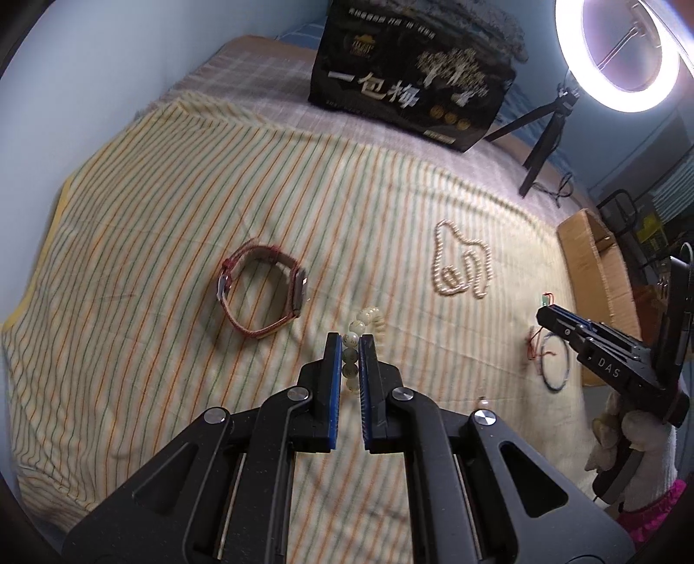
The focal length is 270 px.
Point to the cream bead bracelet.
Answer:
[362, 331]

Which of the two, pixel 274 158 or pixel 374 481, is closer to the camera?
pixel 374 481

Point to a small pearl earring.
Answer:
(484, 404)

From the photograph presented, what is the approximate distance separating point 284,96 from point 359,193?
18.0 cm

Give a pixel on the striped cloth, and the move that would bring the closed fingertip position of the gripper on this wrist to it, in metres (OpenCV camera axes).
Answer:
[152,243], offset (-0.146, -0.057, 0.031)

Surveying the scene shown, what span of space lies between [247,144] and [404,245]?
0.176 meters

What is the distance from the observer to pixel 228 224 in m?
0.187

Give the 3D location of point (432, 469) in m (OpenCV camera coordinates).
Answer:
(0.020, 0.046, 0.049)

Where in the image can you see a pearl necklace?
[460, 269]

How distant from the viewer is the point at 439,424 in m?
0.065

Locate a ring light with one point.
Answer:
(625, 52)

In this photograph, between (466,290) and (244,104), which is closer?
(466,290)

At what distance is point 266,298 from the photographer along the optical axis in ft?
0.574

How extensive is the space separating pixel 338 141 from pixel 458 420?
0.869 ft

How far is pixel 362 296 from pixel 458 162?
248 millimetres

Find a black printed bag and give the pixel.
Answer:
(412,87)

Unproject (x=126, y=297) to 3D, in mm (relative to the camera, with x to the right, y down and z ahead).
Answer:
(-158, 17, 143)

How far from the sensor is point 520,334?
0.226 meters

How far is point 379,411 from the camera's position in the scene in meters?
0.074

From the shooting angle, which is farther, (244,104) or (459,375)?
(244,104)

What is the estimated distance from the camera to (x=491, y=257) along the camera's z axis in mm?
255

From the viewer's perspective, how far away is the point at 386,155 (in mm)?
269

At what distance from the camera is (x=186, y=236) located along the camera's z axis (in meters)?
0.173
